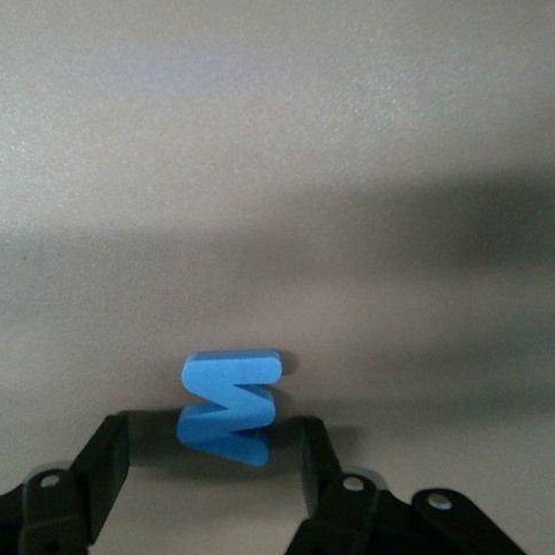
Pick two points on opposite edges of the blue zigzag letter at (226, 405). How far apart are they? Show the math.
Physical size ≈ 3.6 cm
Edges: (219, 456), (235, 350)
Size in pixels = √((235 - 219)² + (456 - 350)²) = 107 px
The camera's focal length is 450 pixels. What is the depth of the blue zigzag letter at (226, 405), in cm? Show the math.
Distance from the camera = focal length × physical size / size in pixels = 450 × 3.6 / 107 = 15.1 cm
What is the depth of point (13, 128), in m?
0.14
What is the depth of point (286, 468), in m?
0.16
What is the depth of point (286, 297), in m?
0.14
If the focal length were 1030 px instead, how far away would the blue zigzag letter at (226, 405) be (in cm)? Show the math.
Distance from the camera = focal length × physical size / size in pixels = 1030 × 3.6 / 107 = 34.7 cm
